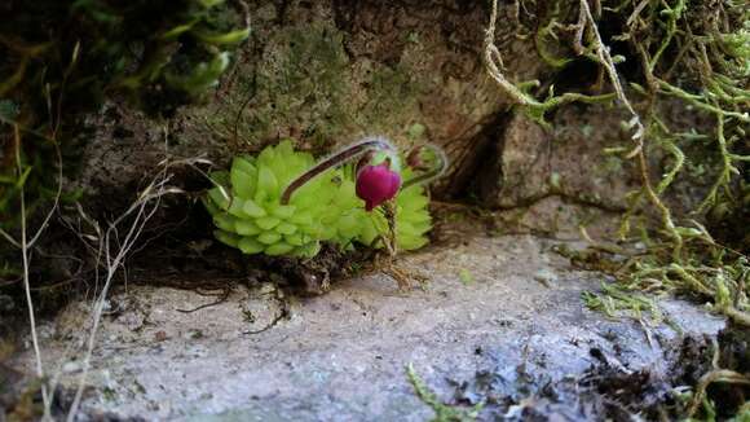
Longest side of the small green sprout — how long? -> about 6.4 cm
